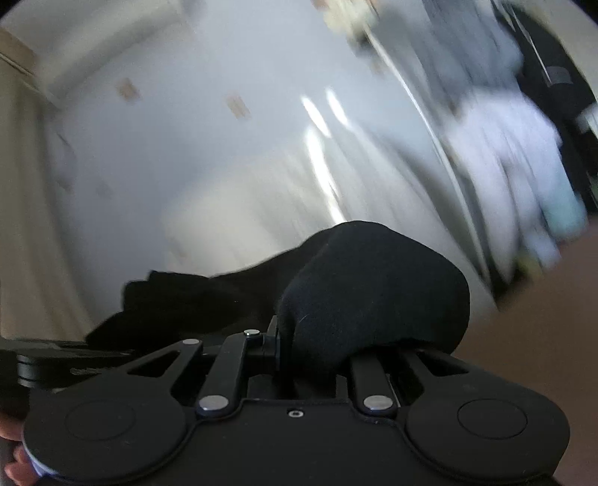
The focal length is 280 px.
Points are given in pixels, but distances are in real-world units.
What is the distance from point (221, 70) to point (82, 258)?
0.966 metres

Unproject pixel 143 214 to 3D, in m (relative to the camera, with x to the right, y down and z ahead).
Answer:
(-0.559, -0.171, 0.910)

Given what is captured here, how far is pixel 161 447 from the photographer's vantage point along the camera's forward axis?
40mm

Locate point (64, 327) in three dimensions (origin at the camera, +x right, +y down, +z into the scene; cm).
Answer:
(-85.4, 24.5, 75.0)

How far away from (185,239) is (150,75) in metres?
0.852

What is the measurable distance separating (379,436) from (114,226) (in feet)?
3.708

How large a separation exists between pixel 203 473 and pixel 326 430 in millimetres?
26

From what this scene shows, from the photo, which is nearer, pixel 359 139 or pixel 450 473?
pixel 450 473

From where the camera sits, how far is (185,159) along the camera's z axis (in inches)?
36.35

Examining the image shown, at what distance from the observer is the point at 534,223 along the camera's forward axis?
77.7cm

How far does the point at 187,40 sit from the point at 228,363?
140.7 centimetres

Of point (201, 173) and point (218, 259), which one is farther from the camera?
point (201, 173)

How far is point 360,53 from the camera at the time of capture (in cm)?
89.8

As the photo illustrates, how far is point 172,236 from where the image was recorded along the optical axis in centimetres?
73.9

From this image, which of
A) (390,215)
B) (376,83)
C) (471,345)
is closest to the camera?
(471,345)

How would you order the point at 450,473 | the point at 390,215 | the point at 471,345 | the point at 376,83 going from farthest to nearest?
the point at 376,83, the point at 390,215, the point at 471,345, the point at 450,473

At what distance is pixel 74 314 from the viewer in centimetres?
83.2

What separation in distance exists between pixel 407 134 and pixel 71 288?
1469 millimetres

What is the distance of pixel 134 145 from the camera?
2.997ft

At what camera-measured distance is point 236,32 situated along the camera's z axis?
913mm

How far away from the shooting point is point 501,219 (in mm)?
736

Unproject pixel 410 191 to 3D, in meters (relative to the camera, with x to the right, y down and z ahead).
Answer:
(0.292, -0.175, 0.650)
